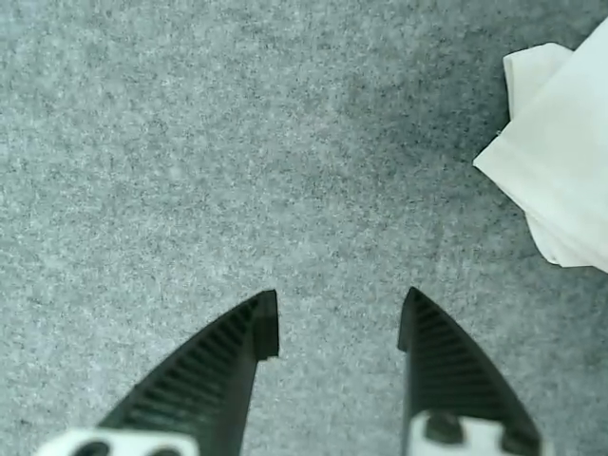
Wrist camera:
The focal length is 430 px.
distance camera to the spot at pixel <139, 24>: 21.4 centimetres
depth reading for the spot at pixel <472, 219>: 21.1 centimetres
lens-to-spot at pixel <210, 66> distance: 21.3 centimetres
